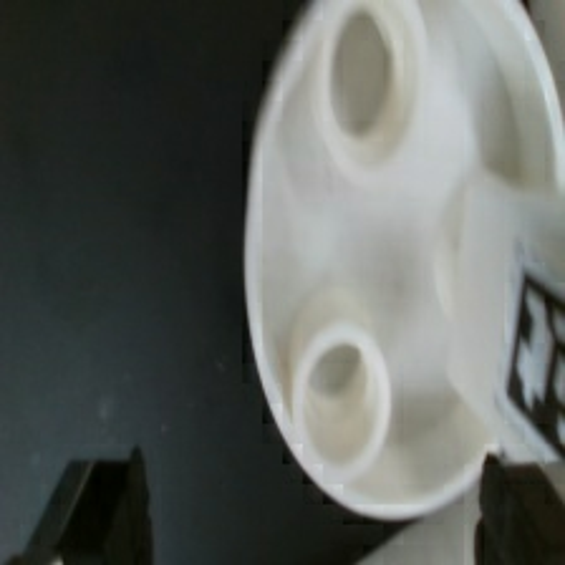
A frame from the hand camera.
**Find the distance between pixel <92, 389> and the camera.**
In camera coordinates, pixel <92, 389> has a depth of 6.1 in.

**Pixel <155, 518> to pixel <180, 346>, how far?**
The Euclidean distance from pixel <155, 518> to pixel <180, 346> measures 1.8 in.

**What's the camera's distance to pixel <180, 346>?**
Judging by eye, pixel <180, 346> is 6.1 in from the camera.

**Could you tell me how far apart pixel <200, 430> and pixel <92, 389> really are?**
A straight line from pixel <200, 430> to pixel <92, 389> would be 1.7 in long.

**Work out whether pixel <523, 440> or pixel <319, 435> is the more distant one.**
Of pixel <523, 440> and pixel <319, 435>, the one sitting further away is pixel <319, 435>.

